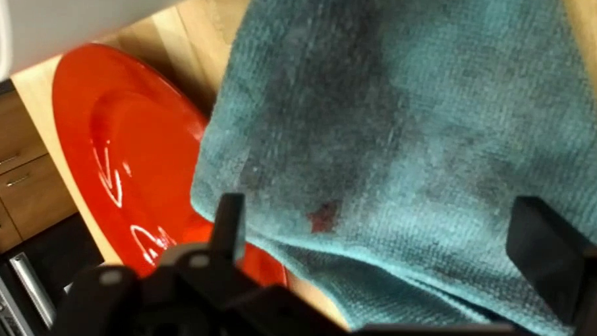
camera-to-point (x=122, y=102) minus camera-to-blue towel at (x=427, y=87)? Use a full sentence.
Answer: Behind the blue towel at (x=427, y=87), at a greater camera distance, sits point (x=122, y=102), by 188 mm.
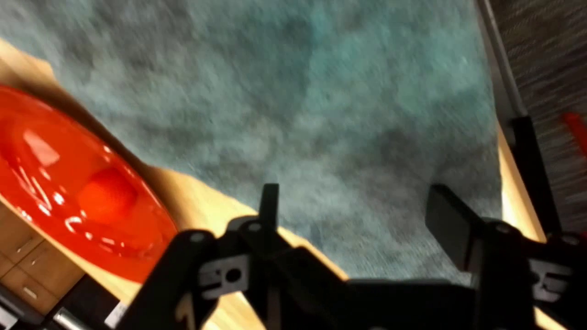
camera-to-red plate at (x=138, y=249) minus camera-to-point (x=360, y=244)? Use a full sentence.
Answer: Behind point (x=360, y=244), at a greater camera distance, sits the red plate at (x=138, y=249), by 165 mm.
